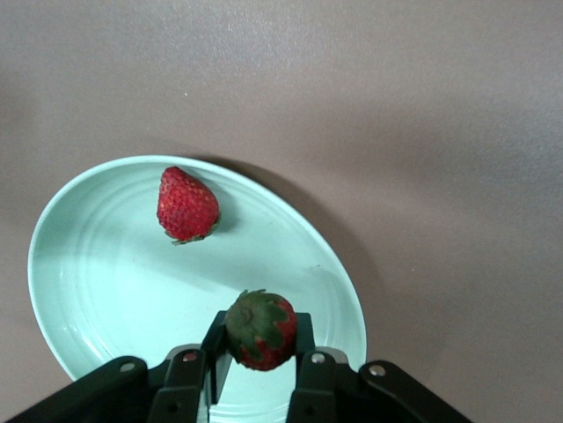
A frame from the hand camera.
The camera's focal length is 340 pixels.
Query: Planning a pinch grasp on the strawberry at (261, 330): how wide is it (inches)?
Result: 1.2 inches
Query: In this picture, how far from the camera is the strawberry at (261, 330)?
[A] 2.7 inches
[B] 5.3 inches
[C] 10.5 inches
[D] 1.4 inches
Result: B
